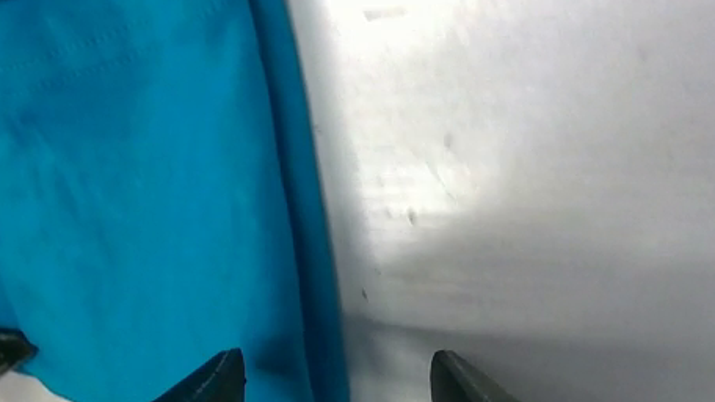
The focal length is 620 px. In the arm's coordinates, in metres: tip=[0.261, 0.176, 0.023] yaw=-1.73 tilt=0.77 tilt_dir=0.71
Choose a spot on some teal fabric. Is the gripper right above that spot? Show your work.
Teal fabric: at (88, 68)
Going straight down, the gripper lands at: (376, 339)
Offset right in the picture ≈ -0.089 m
Offset up in the picture ≈ 0.065 m
Picture right, in the arm's axes = (cos(yaw), sin(yaw)) = (cos(-1.73), sin(-1.73)) = (-0.159, -0.987)
Picture up, in the arm's axes = (-sin(yaw), cos(yaw)) = (0.987, -0.159)
Move = offset right × picture right + offset up × picture up = -0.089 × (-0.159, -0.987) + 0.065 × (0.987, -0.159) = (0.078, 0.078) m
Goal = tip + move = (0.261, 0.176) + (0.078, 0.078) = (0.339, 0.254) m
Length of the move = √(0.078² + 0.078²) = 0.110 m
Lined up (within 0.02 m)? 0.110 ≥ 0.02, so no
